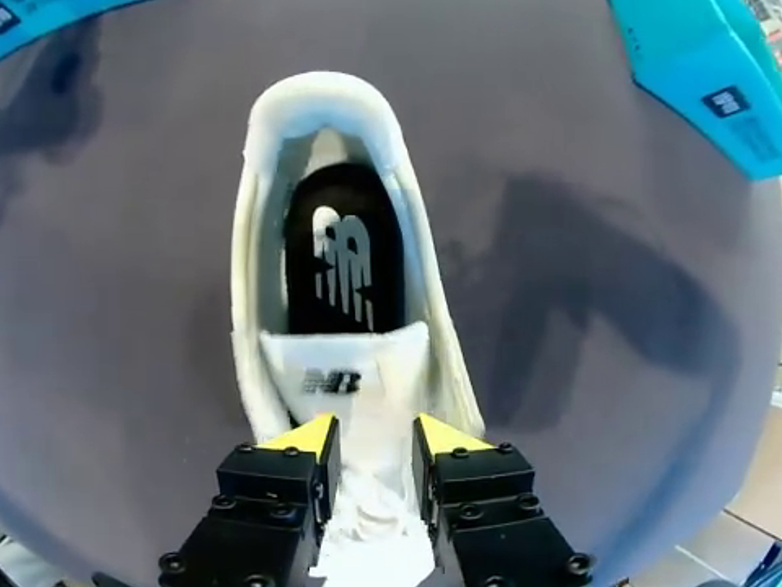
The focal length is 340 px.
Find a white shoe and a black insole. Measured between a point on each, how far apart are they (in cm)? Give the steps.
White shoe: at (342, 325), depth ~ 16.5 cm
Black insole: at (346, 281), depth ~ 16.2 cm
Gap in the image plane ~ 2.1 cm
Depth gap = 16.5 - 16.2 = 0.3 cm
Distance = sqrt(gap in the image plane**2 + depth gap**2) = sqrt(2.1**2 + 0.3**2) = 2.1 cm
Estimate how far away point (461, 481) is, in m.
0.071
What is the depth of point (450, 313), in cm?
21.2
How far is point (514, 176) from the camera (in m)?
0.214
